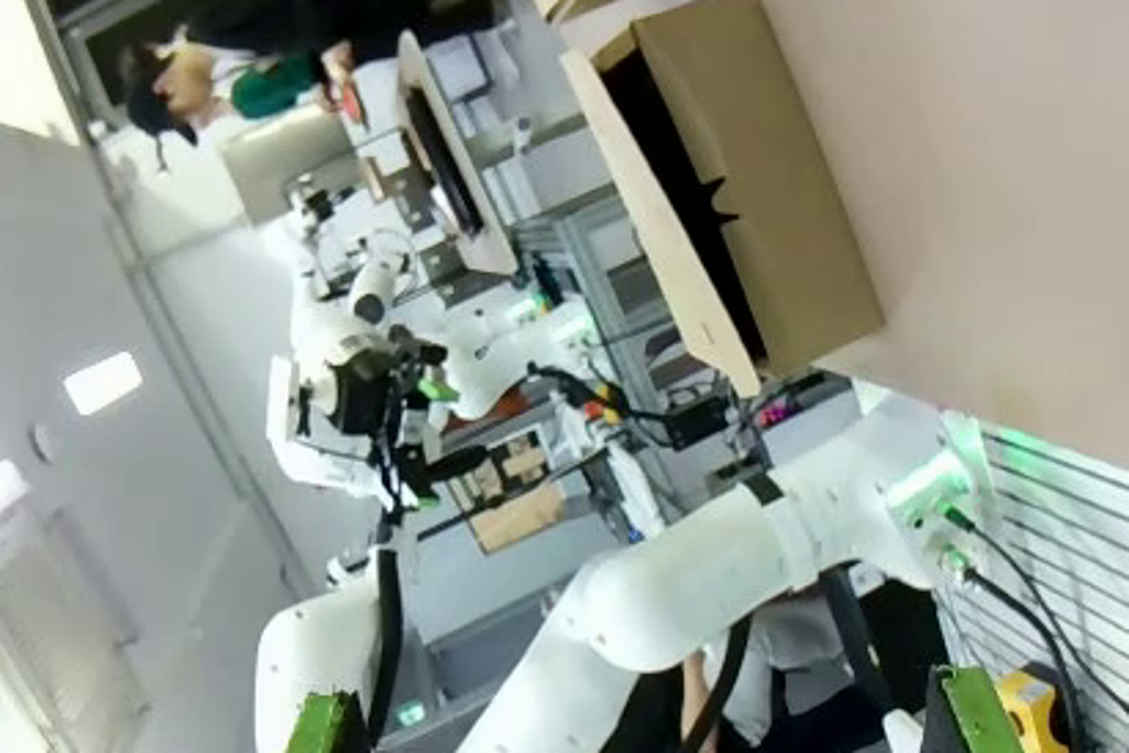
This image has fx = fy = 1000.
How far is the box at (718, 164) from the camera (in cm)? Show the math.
Physical size: about 23.6 cm
Edge pixels: (654, 18), (806, 365)
Size in pixels = sqrt((806 - 654)^2 + (365 - 18)^2) = 379 px
Depth = focal length * physical size / size in pixels = 1000 * 23.6 / 379 = 62.3 cm
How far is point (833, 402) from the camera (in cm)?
263.3
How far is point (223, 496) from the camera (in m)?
5.301
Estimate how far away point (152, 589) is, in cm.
384.1
